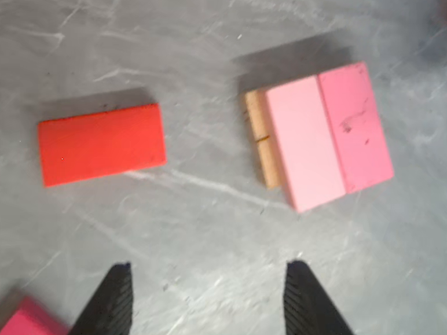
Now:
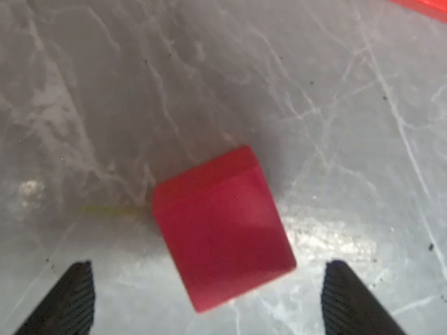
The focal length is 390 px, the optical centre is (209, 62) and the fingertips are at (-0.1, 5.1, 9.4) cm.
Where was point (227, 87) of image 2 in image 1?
[1, 270]
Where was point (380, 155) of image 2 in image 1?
[107, 256]
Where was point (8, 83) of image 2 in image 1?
out of view
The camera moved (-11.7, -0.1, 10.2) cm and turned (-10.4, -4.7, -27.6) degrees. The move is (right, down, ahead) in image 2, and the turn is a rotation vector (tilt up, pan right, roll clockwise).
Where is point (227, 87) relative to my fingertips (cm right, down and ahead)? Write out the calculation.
Match in image 1: (1, 270)
Lens distortion: small
Without the rotation = (1, 270) rotated by (10.4, 4.7, 27.6) degrees = (0, 84)
Shift in x = 0 - 227 = -227 px
Pixels from centre = 0 - 209 = -209 px
Depth = (focal length * move right - pixels from centre * move ahead) / shift = (390 * (-11.7) - (-209) * 10.2) / (-227) = (-4563 - (-2131.8)) / (-227) = -2431.2 / (-227) = 10.7 cm
Right of the camera = (x - centre x) * depth / focal length = (227 - 209) * 10.7 / 390 = 0.5 cm
Down from the camera = (y - centre y) * depth / focal length = (87 - 62) * 10.7 / 390 = 0.7 cm
From the fingertips = (right, down, depth) - fingertips = (0.5, 0.7, 10.7) - (-0.1, 5.1, 9.4) = (0.6, -4.4, 1.3) cm
Between the fingers? no
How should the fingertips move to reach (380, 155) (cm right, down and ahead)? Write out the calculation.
Match in image 1: (107, 256)
Lens distortion: small
Without the rotation = (107, 256) rotated by (10.4, 4.7, 27.6) degrees = (89, 118)
Shift in x = 89 - 380 = -291 px
Pixels from centre = 89 - 209 = -120 px
Depth = (focal length * move right - pixels from centre * move ahead) / shift = (390 * (-11.7) - (-120) * 10.2) / (-291) = (-4563 - (-1224)) / (-291) = -3339 / (-291) = 11.5 cm
Right of the camera ≈ 5.1 cm
Down from the camera ≈ 2.6 cm
From the fingertips = (right, down, depth) - fingertips = (5.1, 2.6, 11.5) - (-0.1, 5.1, 9.4) = (5.2, -2.5, 2.1) cm
Between the fingers? no
